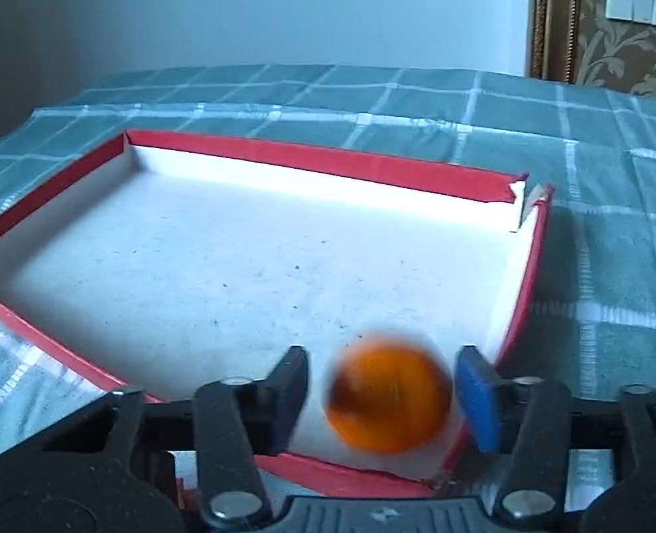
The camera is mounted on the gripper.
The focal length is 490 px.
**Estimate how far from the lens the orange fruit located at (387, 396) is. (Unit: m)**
0.155m

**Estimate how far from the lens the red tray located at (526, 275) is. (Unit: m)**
0.208m

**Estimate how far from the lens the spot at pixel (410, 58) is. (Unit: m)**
0.777m

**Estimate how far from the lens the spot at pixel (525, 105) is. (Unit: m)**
0.450m

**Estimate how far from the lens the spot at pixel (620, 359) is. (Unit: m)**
0.200m

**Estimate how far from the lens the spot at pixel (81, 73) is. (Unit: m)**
0.832m

